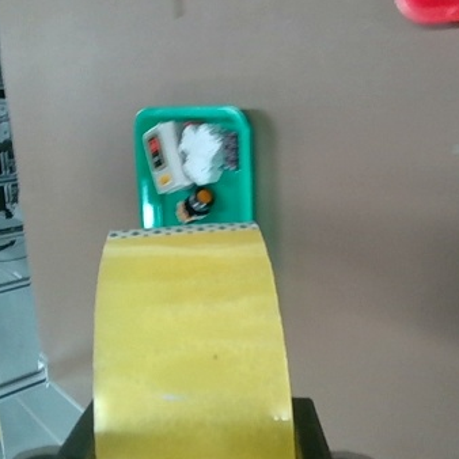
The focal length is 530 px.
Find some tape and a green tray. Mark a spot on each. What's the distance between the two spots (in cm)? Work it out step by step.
Tape: pixel (192, 386), depth ~ 12.9 cm
Green tray: pixel (234, 189), depth ~ 74.7 cm
Gap across the image ~ 9.9 cm
Depth gap = 74.7 - 12.9 = 61.8 cm
Total distance = sqrt(gap across the image**2 + depth gap**2) = sqrt(9.9**2 + 61.8**2) = 62.6 cm
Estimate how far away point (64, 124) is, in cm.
109.8
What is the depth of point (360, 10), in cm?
56.3
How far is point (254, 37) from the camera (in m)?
0.678
